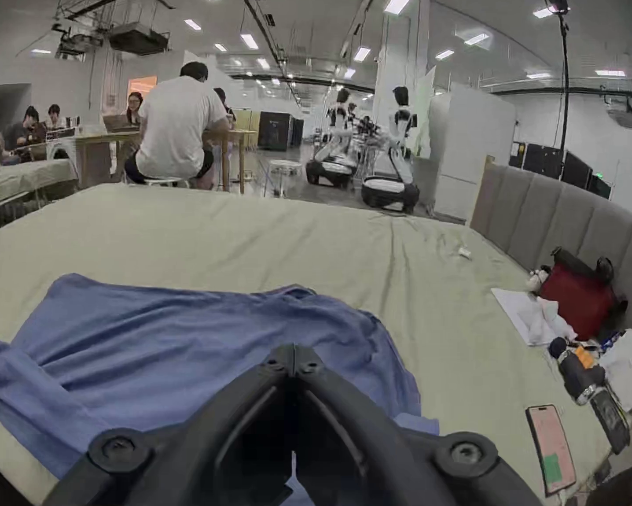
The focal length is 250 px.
Estimate the camera's range to the spot at (144,41). Tell me briefly.
Depth: 3730 mm.
How far does the spot at (125,278) lie from the point of view of this shot? Answer in a sentence.
That's 416 mm.
Give me the range from the camera to the spot at (310,278). Tell me briefly.
About 545 mm.
Find the depth of the spot at (151,414). Tell me briefly.
Estimated at 208 mm.
